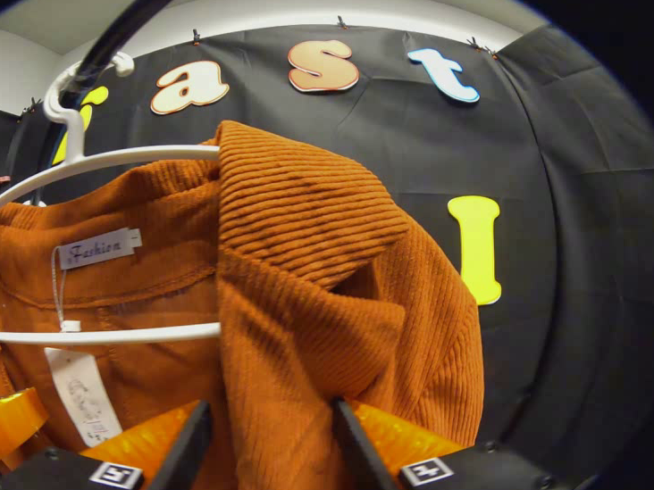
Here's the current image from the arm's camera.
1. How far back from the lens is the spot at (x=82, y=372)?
About 9.4 cm from the camera.
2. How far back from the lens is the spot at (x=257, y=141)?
About 11.1 cm from the camera.
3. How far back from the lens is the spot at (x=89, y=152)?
About 57.3 cm from the camera.
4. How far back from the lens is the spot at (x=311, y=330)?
About 10.1 cm from the camera.
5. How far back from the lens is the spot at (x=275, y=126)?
About 64.1 cm from the camera.
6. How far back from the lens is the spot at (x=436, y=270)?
About 14.4 cm from the camera.
